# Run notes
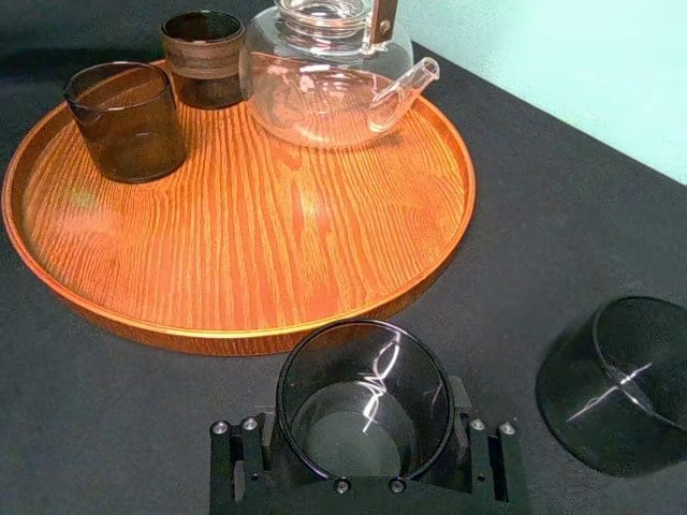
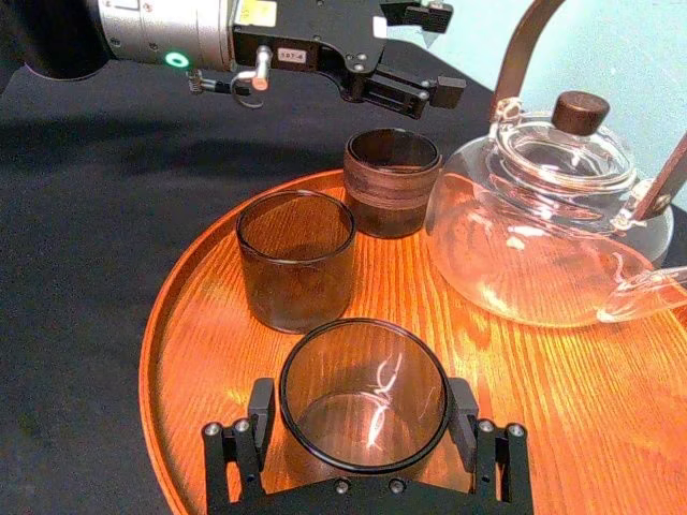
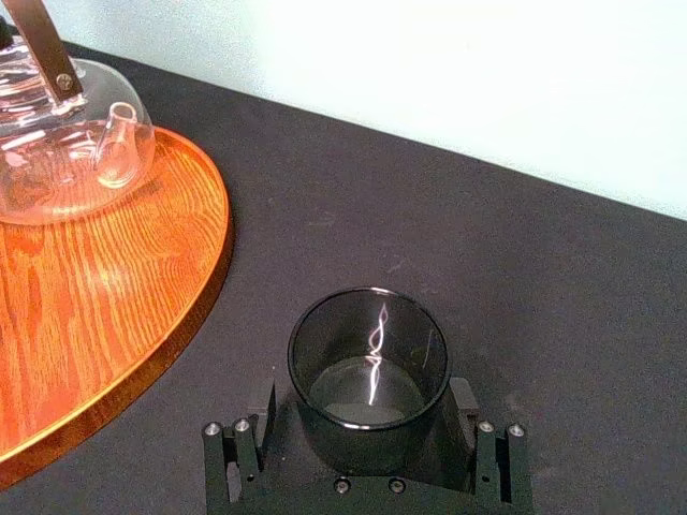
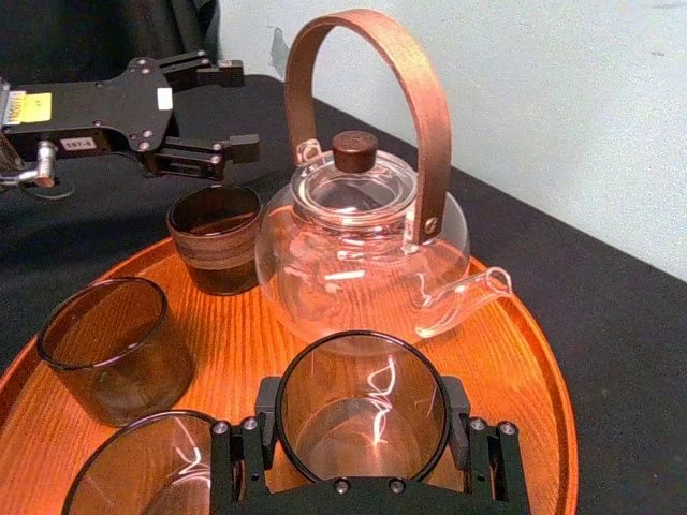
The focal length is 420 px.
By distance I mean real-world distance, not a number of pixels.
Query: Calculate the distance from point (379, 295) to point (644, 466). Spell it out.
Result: Six inches
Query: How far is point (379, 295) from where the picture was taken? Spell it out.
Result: Nine inches
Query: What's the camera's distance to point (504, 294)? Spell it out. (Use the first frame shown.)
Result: Ten inches
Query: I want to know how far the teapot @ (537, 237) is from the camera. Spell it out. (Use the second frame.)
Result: Nine inches
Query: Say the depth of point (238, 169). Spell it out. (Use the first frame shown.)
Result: Thirteen inches
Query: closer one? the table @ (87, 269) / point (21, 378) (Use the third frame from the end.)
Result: Point (21, 378)
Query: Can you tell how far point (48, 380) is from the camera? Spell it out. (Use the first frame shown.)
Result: Eight inches
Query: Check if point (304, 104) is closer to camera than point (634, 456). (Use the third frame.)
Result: No
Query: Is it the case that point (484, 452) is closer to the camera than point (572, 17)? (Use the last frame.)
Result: Yes
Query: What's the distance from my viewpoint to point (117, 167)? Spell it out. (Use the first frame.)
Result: Eleven inches
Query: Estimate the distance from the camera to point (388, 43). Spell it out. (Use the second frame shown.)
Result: Twenty-nine inches
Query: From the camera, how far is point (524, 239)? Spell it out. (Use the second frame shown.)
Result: Nine inches
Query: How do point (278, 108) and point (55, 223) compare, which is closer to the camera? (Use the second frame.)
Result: Point (55, 223)
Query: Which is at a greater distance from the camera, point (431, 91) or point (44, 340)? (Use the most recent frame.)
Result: Point (44, 340)
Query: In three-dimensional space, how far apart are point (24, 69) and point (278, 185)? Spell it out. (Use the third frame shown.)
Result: Seven inches
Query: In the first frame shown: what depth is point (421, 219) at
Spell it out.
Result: Twelve inches
